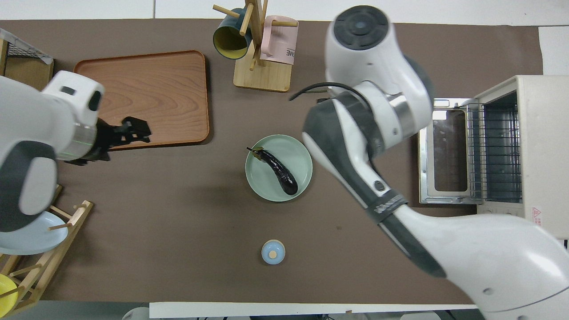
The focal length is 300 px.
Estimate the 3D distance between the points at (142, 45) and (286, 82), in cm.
43.0
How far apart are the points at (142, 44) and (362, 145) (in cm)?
77.6
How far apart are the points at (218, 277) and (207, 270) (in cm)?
3.5
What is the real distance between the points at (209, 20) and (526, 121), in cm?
84.0
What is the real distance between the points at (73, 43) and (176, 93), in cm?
34.3
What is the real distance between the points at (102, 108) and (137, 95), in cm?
10.1
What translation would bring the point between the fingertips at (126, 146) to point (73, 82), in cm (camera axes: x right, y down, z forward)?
2.1, -8.5, -18.8
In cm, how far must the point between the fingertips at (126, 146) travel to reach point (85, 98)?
20.7
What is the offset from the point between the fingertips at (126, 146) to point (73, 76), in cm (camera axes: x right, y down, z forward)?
1.8, -9.5, -18.4
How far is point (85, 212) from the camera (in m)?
0.818
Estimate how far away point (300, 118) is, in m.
0.865
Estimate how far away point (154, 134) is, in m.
0.848
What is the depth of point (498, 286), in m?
0.311
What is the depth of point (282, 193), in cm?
84.0
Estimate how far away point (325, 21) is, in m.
0.882
